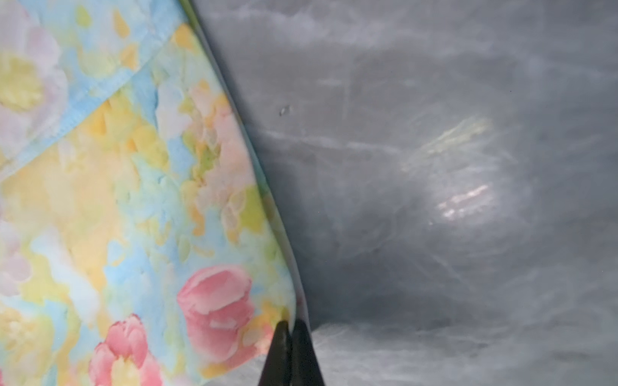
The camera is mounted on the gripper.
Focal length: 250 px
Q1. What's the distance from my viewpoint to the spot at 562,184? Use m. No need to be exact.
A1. 0.07 meters

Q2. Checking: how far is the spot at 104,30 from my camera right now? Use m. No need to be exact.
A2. 0.08 meters

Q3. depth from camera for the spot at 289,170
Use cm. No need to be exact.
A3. 9 centimeters

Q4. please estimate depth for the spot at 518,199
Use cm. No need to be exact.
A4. 8 centimeters

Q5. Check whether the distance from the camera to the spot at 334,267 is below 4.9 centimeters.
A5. No

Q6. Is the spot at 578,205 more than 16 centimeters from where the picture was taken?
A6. No

